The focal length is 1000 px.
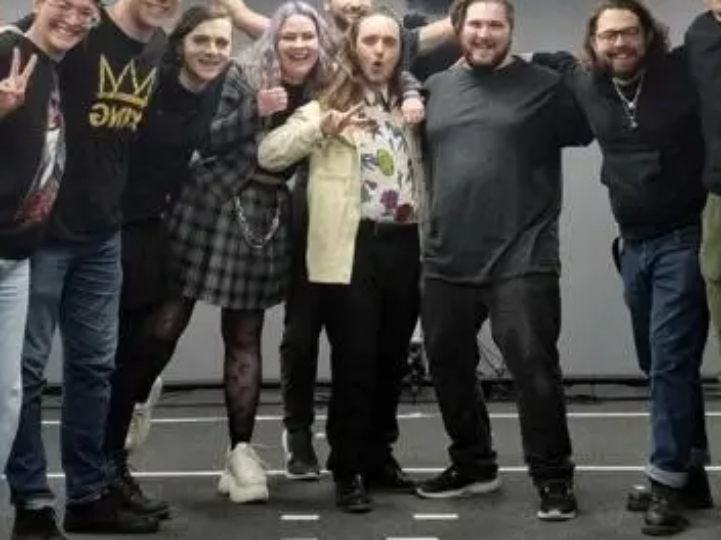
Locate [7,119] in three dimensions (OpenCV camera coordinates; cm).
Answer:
(-77, -34, 242)

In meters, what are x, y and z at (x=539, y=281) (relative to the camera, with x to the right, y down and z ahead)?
(0.49, 0.03, 2.75)

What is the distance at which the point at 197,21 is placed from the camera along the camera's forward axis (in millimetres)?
2848

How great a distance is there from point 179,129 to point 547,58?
1.06 m

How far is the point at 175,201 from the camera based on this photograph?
303 cm

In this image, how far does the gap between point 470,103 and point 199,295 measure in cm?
95

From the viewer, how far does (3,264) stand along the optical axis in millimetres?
2496

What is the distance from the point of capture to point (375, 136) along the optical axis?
293cm

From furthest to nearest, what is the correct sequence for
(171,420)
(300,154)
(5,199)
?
1. (171,420)
2. (300,154)
3. (5,199)

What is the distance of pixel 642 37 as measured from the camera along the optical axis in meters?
2.57

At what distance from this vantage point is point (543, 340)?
277 centimetres

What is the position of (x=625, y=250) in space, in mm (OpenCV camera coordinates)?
(759, -54, 2810)

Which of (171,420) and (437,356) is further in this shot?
(171,420)

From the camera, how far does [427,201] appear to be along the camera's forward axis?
9.58ft

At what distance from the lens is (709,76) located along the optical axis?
2.48 m

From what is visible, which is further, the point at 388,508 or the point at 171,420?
the point at 171,420

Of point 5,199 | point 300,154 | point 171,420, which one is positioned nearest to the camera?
point 5,199

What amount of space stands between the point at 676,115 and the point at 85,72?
1507 millimetres

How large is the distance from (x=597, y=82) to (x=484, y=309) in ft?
2.42

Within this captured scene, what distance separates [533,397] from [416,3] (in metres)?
3.24

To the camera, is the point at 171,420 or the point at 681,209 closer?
the point at 681,209

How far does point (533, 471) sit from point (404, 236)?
2.54ft

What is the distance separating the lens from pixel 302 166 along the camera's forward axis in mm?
3026
